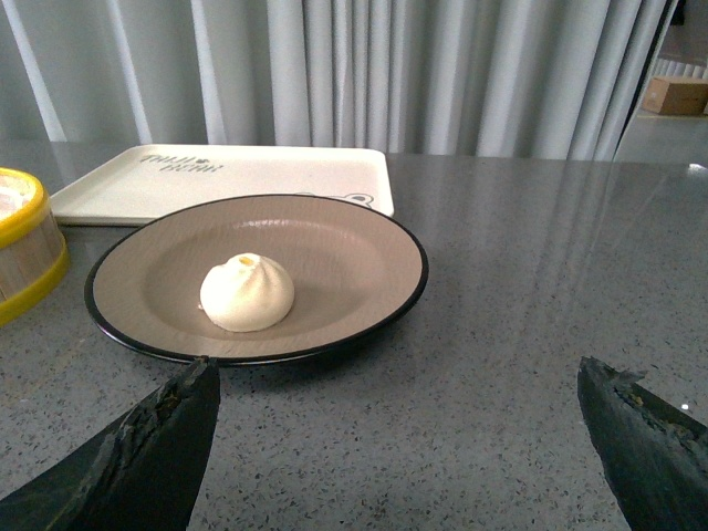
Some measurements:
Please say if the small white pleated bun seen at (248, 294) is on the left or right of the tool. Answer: Left.
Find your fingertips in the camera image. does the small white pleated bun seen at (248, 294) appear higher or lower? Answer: Higher.
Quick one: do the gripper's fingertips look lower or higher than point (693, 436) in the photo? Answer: Higher.
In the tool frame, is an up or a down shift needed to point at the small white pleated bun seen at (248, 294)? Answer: Down.
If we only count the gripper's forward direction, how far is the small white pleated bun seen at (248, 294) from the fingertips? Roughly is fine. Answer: 14 centimetres.
